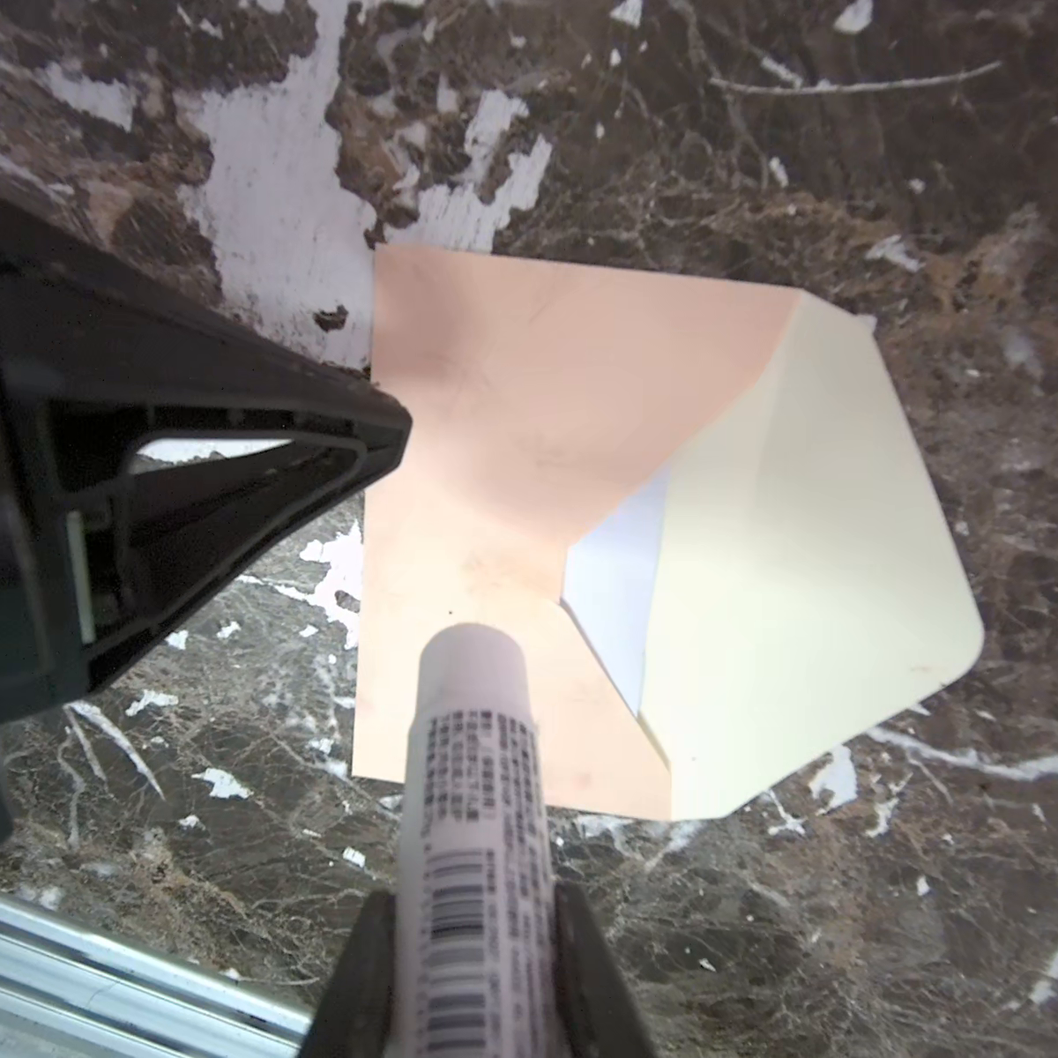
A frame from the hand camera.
<question>the envelope, width</question>
<answer>About 17 cm.</answer>
<question>Camera distance of the envelope?</question>
<answer>Estimated at 17 cm.</answer>
